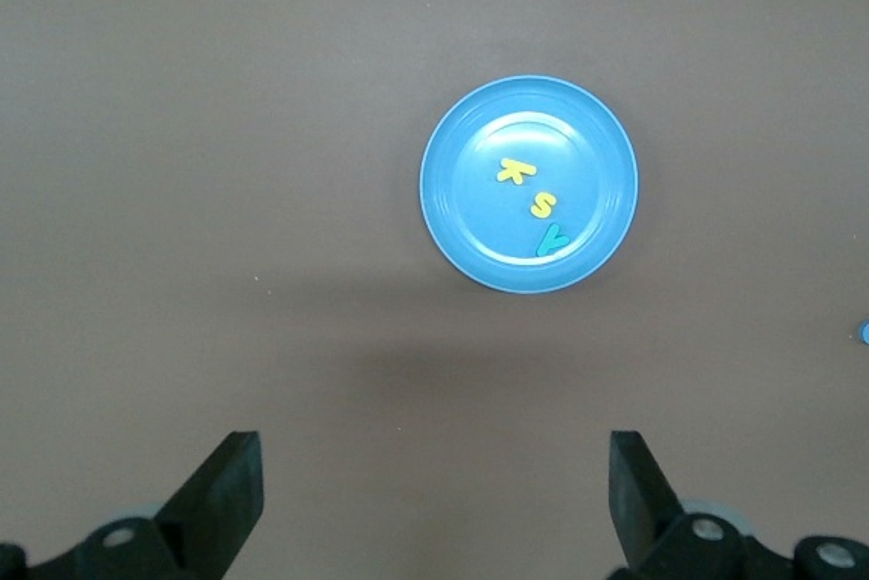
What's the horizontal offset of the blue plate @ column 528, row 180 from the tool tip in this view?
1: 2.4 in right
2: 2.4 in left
1: 2.4 in right
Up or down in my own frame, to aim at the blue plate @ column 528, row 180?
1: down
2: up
2: up
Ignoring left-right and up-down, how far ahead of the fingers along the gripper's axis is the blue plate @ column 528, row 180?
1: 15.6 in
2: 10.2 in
1: 15.6 in
